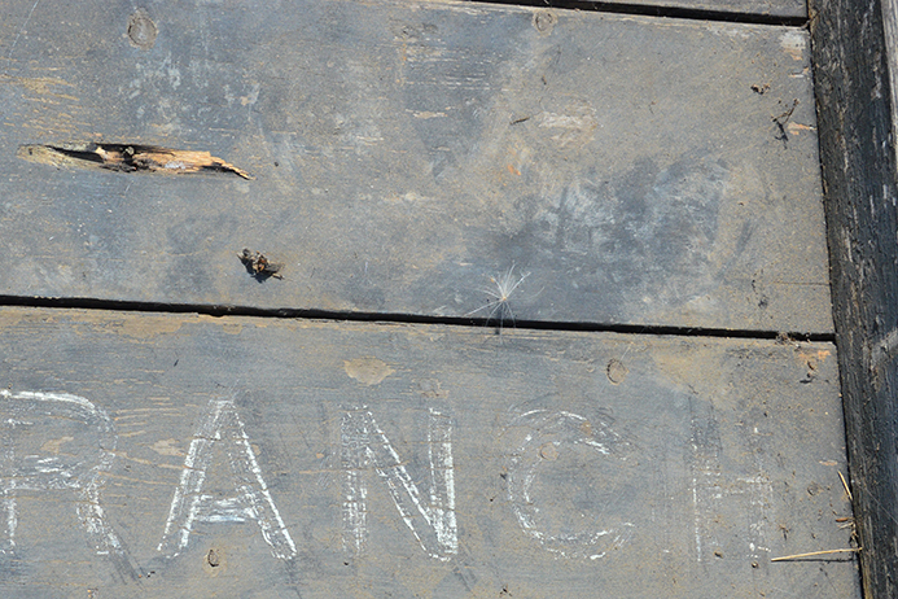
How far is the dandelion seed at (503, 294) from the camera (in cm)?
104.2
